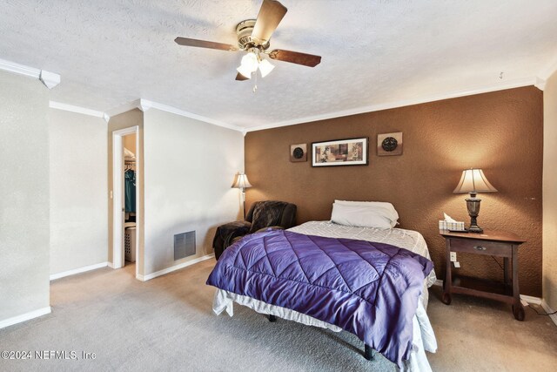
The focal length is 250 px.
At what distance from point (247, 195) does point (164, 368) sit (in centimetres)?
328

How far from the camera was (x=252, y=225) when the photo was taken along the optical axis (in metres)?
3.93

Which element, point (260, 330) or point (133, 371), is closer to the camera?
point (133, 371)

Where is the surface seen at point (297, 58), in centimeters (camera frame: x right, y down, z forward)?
(13, -89, 172)

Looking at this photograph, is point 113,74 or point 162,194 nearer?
point 113,74

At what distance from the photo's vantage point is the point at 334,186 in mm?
3783

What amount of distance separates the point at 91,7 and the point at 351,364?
2.86 metres

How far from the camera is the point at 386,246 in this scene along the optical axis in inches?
82.5

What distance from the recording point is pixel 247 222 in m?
3.98

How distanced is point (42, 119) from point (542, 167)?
4.98 metres

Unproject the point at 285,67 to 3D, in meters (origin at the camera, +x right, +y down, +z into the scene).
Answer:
(0.07, -1.10, 2.29)

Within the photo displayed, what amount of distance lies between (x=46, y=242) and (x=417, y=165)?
4.21m

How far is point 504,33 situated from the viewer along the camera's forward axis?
5.76ft

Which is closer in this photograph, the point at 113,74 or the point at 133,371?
the point at 133,371

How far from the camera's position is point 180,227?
364 centimetres

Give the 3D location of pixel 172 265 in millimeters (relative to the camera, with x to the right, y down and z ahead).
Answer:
(-1528, 1144, 3557)

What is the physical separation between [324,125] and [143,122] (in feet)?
8.40

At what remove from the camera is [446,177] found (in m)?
2.97

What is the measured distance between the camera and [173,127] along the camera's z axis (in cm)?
352

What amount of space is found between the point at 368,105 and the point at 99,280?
4272mm

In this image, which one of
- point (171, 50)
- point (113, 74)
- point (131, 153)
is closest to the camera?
point (171, 50)

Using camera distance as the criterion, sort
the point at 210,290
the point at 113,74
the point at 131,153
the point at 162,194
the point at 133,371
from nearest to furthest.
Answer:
1. the point at 133,371
2. the point at 113,74
3. the point at 210,290
4. the point at 162,194
5. the point at 131,153

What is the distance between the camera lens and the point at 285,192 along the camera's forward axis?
4.27 metres
